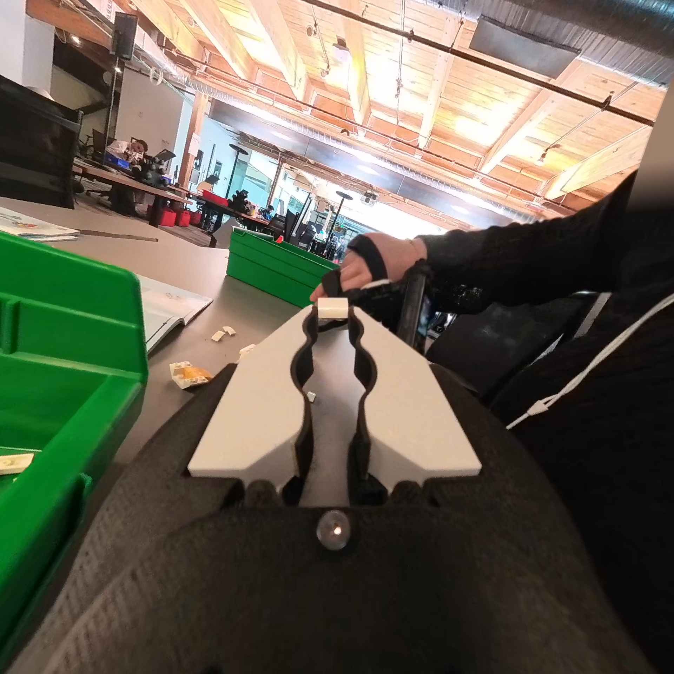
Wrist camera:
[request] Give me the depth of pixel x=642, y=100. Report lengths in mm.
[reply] ~2913mm.
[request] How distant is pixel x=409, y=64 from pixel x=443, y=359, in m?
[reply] ~4.801m.
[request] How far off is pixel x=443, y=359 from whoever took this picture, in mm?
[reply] ~1016mm.
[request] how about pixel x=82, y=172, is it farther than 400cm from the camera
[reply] No.
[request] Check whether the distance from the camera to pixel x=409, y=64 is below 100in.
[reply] No.
